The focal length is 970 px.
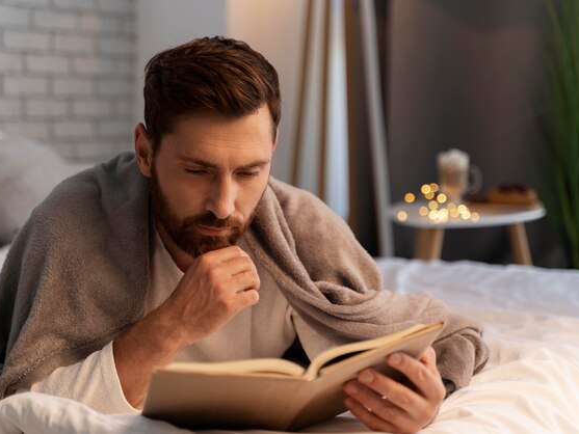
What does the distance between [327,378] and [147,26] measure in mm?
2760

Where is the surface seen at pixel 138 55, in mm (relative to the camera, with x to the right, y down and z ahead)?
(-560, -601, 3609)

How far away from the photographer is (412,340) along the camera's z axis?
1.06 metres

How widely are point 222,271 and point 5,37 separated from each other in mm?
2056

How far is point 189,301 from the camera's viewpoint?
4.19 feet

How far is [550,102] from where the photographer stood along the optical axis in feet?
13.1

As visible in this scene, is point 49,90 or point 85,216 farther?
point 49,90

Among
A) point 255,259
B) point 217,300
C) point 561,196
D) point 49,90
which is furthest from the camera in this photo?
point 561,196

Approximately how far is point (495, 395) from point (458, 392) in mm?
53

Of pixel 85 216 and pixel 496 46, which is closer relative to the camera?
pixel 85 216

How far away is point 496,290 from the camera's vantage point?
7.15ft

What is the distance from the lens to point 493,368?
1591 mm

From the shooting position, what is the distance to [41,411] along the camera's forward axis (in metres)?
1.09

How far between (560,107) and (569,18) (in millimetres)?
350

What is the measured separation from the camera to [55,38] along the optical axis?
127 inches

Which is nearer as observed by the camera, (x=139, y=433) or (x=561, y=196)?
(x=139, y=433)

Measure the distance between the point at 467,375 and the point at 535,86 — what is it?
109 inches

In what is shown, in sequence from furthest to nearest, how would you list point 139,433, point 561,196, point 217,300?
1. point 561,196
2. point 217,300
3. point 139,433

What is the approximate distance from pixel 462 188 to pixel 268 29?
1.00 meters

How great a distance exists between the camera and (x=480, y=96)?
4132 millimetres

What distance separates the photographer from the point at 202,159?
130 centimetres

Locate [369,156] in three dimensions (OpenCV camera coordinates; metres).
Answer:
(0.34, -0.26, 4.11)

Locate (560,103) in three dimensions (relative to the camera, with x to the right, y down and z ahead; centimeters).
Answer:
(107, -45, 384)
